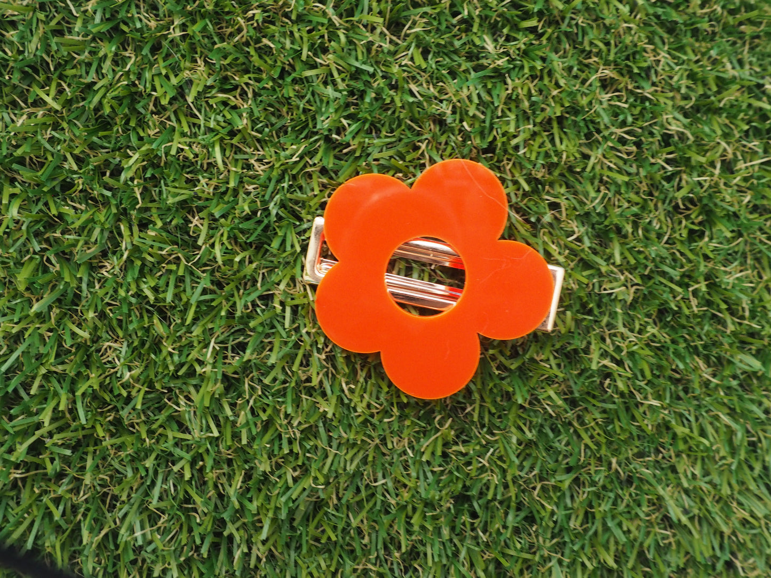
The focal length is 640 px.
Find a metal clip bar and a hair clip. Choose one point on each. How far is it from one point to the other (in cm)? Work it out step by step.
Metal clip bar: at (416, 286), depth ≈ 15.4 cm
Hair clip: at (439, 238), depth ≈ 15.0 cm
Difference across the image ≈ 1.2 cm
Depth difference = 15.4 − 15.0 = 0.4 cm
Straight-line distance = √(difference across the image² + depth difference²) = √(1.2² + 0.4²) = 1.3 cm
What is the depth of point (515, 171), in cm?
15.8
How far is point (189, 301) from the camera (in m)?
0.156
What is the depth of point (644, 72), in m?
0.162
